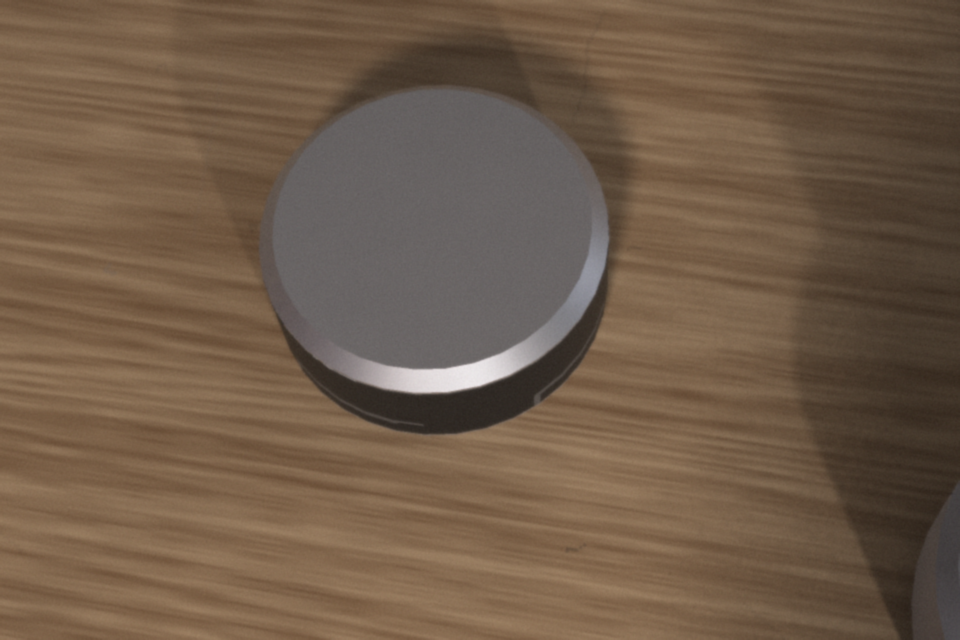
depth from camera for the can near (x=437, y=258)
The can near (x=437, y=258) sits about 37.3 centimeters away.

If I'm looking through this camera, how far away is point (x=906, y=98)?
I'd estimate 42.6 centimeters.

How far is the can near (x=437, y=258) to point (x=906, y=98)?
I get 14.4 centimeters.

how far away is point (x=723, y=463) from point (x=921, y=44)
I get 13.7 centimeters.

Point (x=681, y=267) is how far from the camera?
About 40.7 centimeters from the camera.

Give an estimate of the distance between point (x=185, y=403) and point (x=681, y=267).
13.2 centimeters

How far away does point (x=723, y=463) sit from the point where this was shot?
Depth: 38.3 centimeters.

